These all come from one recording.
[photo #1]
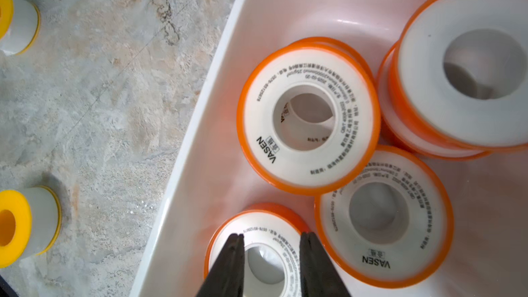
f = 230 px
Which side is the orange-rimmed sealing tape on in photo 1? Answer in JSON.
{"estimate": "right"}
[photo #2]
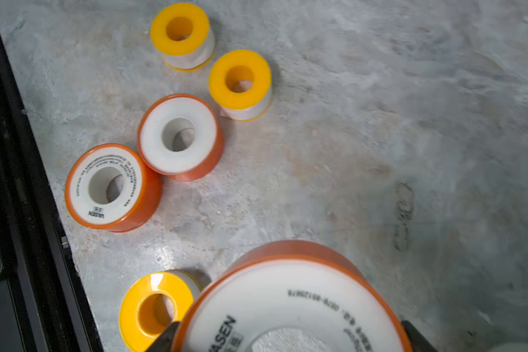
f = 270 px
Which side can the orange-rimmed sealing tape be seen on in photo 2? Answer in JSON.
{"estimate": "left"}
